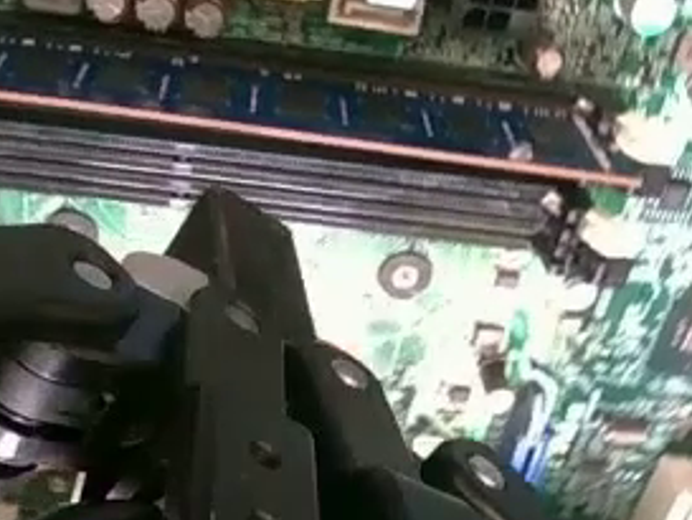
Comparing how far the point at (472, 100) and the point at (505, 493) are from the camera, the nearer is the point at (505, 493).
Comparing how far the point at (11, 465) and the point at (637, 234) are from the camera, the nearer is the point at (11, 465).
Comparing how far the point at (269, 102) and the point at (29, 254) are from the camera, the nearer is the point at (29, 254).
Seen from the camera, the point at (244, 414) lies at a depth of 10 cm.
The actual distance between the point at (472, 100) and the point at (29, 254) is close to 11 cm.
